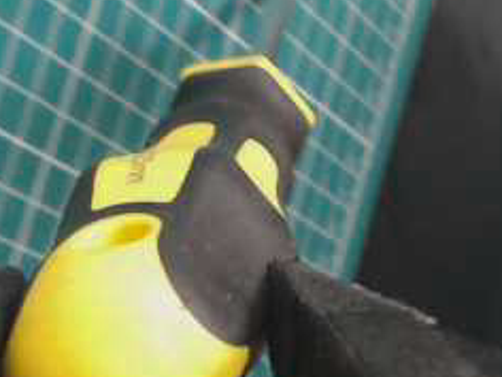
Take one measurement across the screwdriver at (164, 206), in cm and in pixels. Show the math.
Actual size ≈ 2.4 cm
Opposite edges: (87, 172), (281, 259)
Size in the image = √((281 - 87)² + (259 - 172)²) = 213 px
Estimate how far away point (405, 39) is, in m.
0.387
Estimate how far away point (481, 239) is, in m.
0.449
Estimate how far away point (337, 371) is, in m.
0.123
